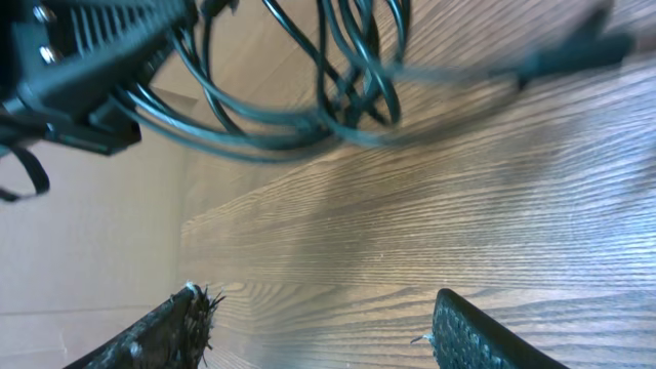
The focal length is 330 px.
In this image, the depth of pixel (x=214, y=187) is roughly 30.5 in.
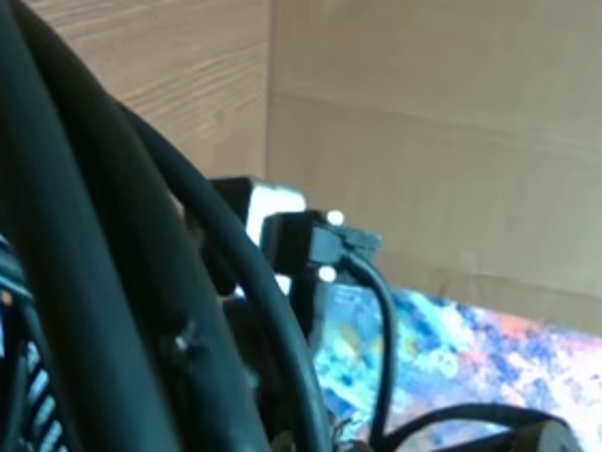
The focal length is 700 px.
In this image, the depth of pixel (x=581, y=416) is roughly 32.9 in.
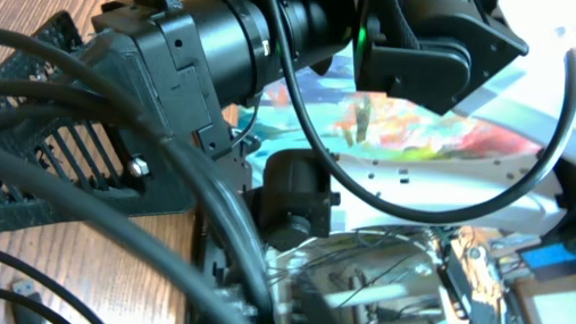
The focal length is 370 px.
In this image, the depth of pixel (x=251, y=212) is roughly 14.0 in.
